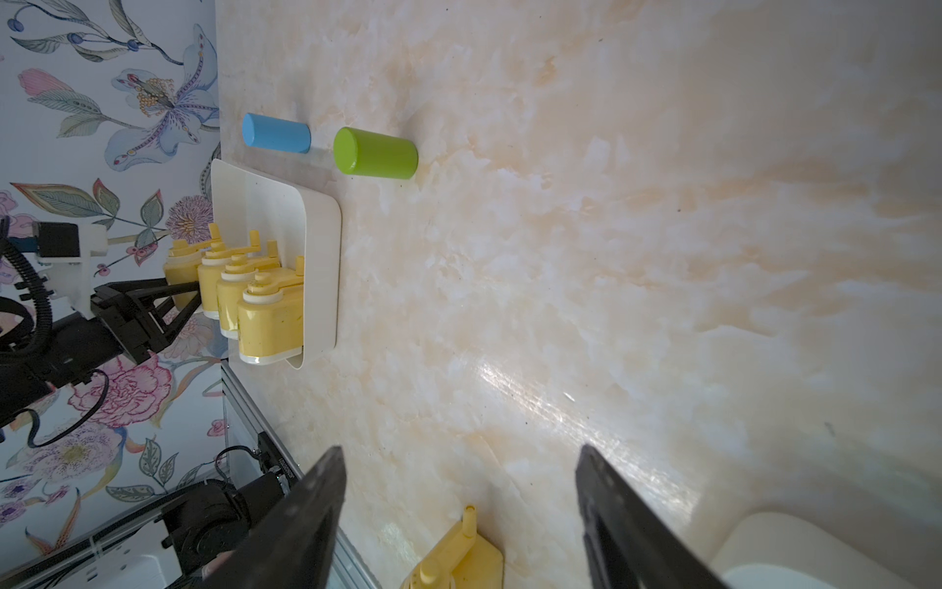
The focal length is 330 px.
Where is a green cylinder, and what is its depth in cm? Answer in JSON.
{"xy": [368, 154], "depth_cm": 22.8}
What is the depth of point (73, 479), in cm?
58.6
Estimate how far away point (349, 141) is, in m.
0.223
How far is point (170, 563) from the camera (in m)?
0.421
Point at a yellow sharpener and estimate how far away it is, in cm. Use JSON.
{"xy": [462, 563], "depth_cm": 24.4}
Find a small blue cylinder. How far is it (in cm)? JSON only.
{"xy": [270, 133], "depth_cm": 32.7}
